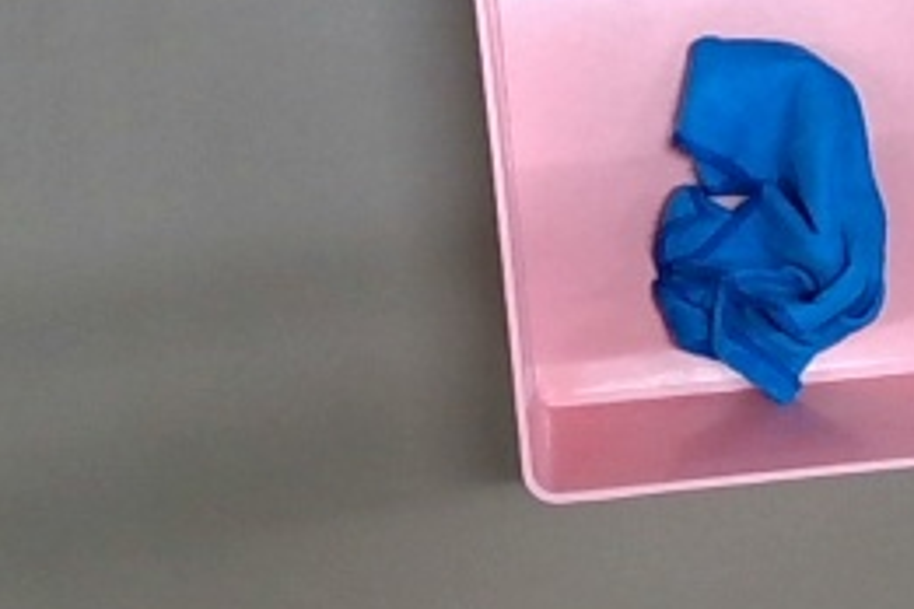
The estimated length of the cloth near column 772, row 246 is 6.3 inches.
